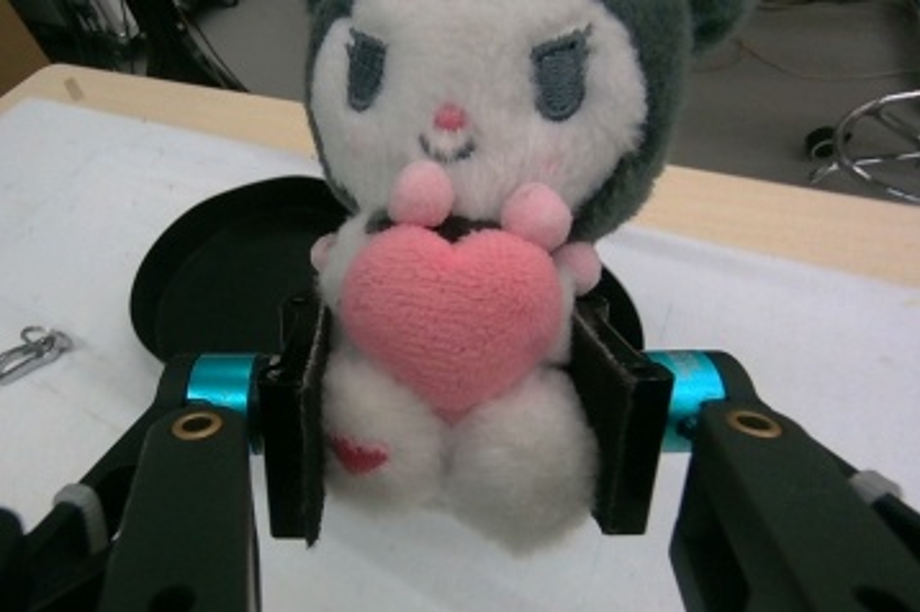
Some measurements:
Input: Order the pink heart at <451, 309> and the clip by distance to the camera: which is closest?
Output: The pink heart, I think.
Input: Estimate the pink heart at <451, 309>'s real width, not how big it looks in the image. Round it.
Output: Approximately 3cm.
Input: Please tell me the depth of the plush toy as seen from the camera. Round it.
Output: 8cm, roughly.
Input: Measure the straight-line distance from the plush toy at <492, 106> to the clip at <34, 353>. Round it.
Output: Just about 38cm.
